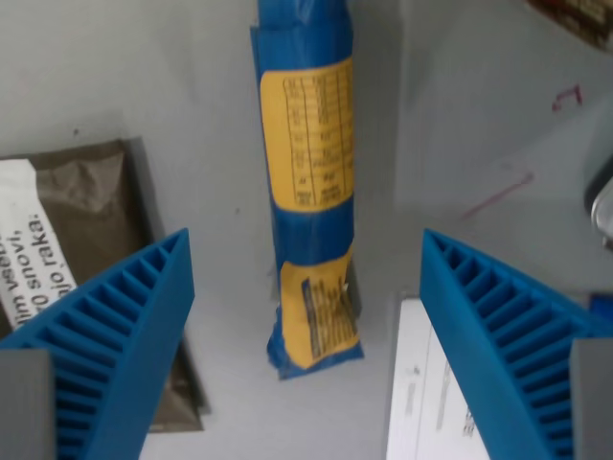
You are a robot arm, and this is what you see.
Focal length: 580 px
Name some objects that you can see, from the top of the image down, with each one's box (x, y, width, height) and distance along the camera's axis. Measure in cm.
blue wrapped snack package: [252, 0, 111, 379]; 18.6 cm
blue plastic object: [251, 0, 113, 379]; 18.6 cm
brown packet: [0, 141, 204, 291]; 23.4 cm

